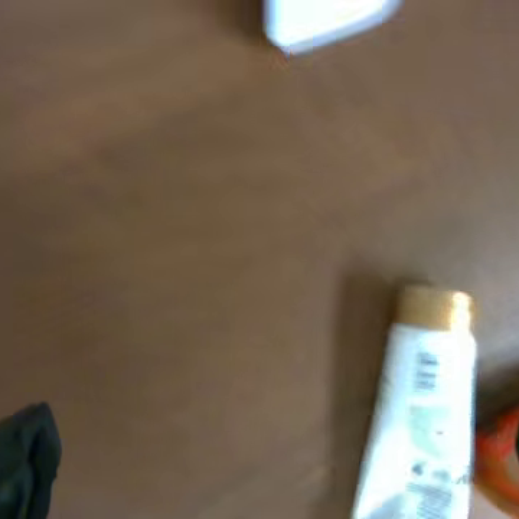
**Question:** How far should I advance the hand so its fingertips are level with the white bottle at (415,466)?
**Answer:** Close to 135 millimetres.

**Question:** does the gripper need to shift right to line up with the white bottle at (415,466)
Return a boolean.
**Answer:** True

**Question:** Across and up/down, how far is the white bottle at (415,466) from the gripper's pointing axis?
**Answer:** You'd move 79 millimetres right and 172 millimetres down.

